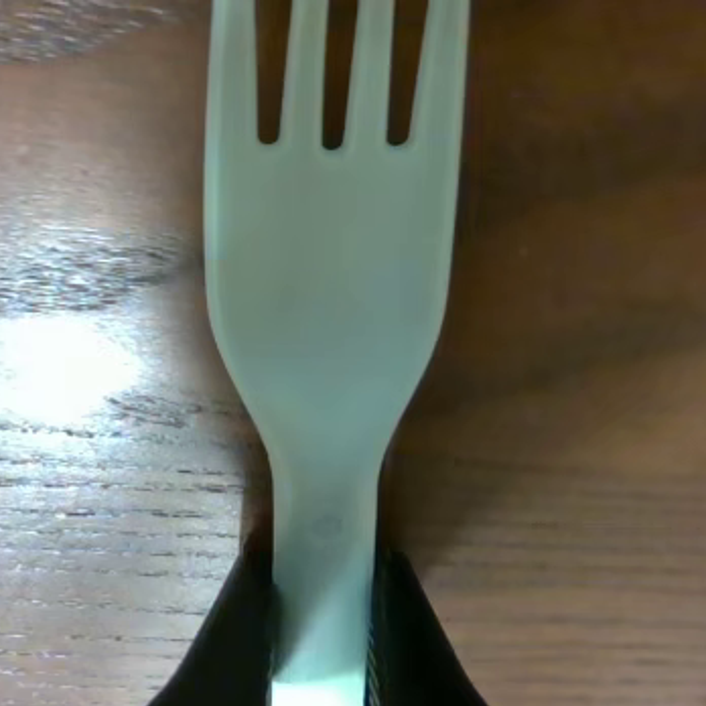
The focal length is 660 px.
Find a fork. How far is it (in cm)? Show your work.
Pixel: (327, 220)
Endpoints: (221, 355), (424, 368)
Apparent size = sqrt((424 - 221)**2 + (368 - 355)**2) = 203 px
True size ~ 2.3 cm
Distance from the camera = focal length * true size / apparent size = 660 * 2.3 / 203 = 7.5 cm
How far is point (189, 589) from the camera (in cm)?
9.8
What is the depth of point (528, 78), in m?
0.065
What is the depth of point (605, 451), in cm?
8.6
